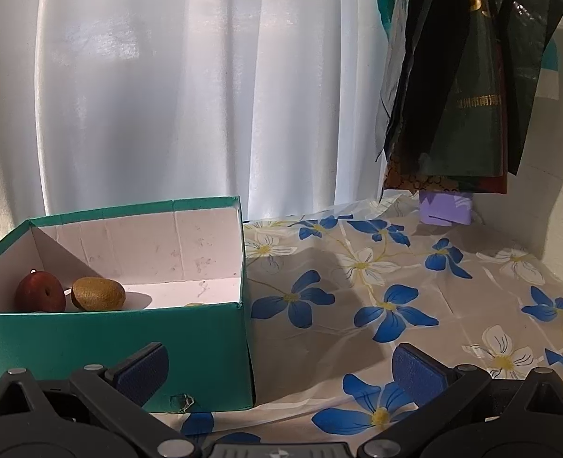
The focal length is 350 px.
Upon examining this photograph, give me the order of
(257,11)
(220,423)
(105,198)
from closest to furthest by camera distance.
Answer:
(220,423) < (257,11) < (105,198)

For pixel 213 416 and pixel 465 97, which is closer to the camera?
pixel 213 416

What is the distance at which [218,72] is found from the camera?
483 millimetres

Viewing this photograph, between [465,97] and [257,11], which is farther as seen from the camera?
[257,11]

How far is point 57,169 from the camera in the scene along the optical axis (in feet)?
1.460

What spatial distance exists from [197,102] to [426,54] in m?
0.331

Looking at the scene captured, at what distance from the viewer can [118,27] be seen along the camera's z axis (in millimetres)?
404

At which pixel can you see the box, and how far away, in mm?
(102,355), 212 mm

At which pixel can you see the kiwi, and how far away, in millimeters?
(98,295), 346 millimeters

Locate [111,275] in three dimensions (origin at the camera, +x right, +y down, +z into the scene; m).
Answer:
(-0.219, 0.056, 0.411)

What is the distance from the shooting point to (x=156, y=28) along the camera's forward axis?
1.405ft

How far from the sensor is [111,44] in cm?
41.3

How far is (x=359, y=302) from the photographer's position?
38.7 cm

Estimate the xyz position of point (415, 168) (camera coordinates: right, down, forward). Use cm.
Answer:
(16.8, -7.9, 41.6)

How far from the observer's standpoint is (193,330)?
212 mm

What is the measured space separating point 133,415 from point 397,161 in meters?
0.426

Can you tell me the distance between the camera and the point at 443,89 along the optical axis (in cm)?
33.8

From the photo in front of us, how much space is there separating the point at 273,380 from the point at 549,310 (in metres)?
0.354

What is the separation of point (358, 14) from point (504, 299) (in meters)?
0.469

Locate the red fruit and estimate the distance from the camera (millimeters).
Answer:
(39,294), 314 millimeters
